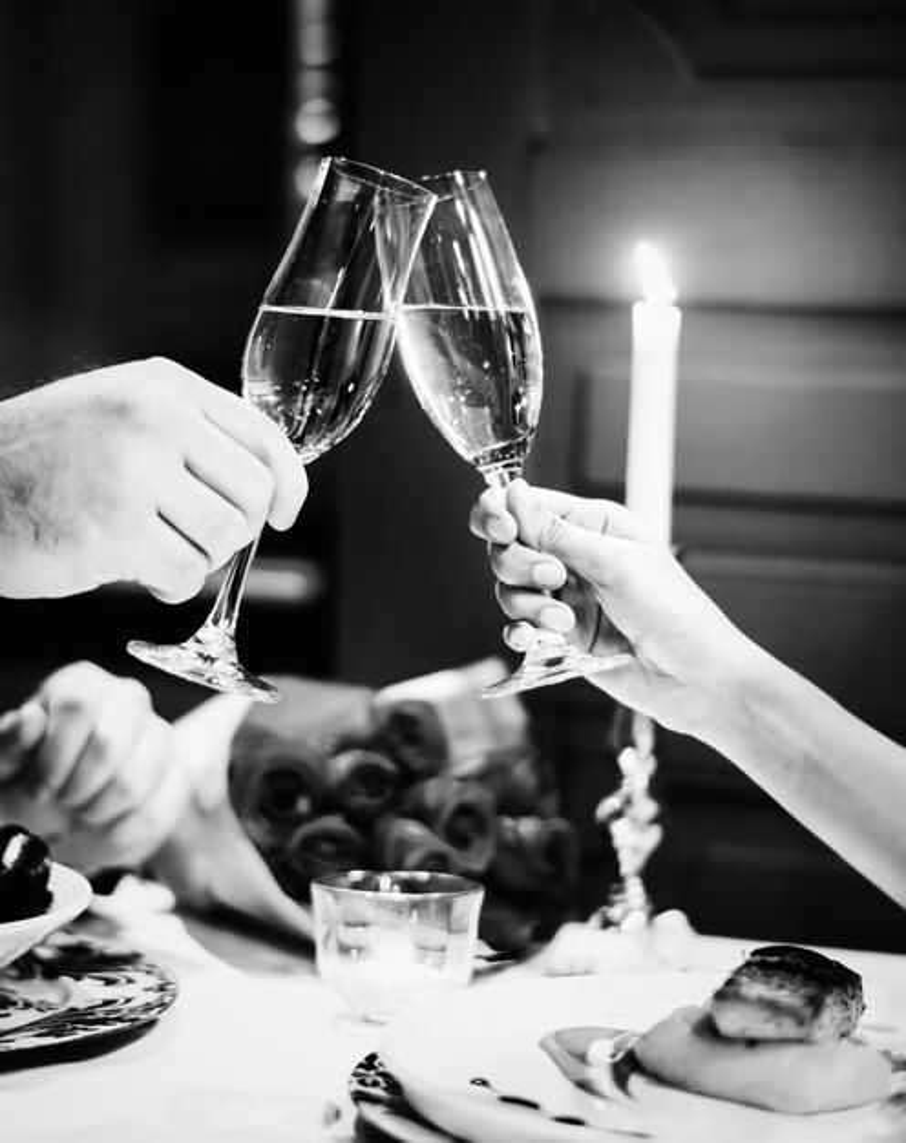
Prompt: The lit candle is how far from the camera?
1: 1273 mm 2: 704 mm
Response: 1

Prompt: Say whether the plated food at 773,1038 is located less than 600 mm from the camera that shot this.
1: Yes 2: No
Response: 2

Prompt: Tell me how far into the scene the small glass votive holder at 395,935 sits, measured from the camera.
1: 1150 mm 2: 332 mm 3: 2141 mm 4: 618 mm
Response: 1

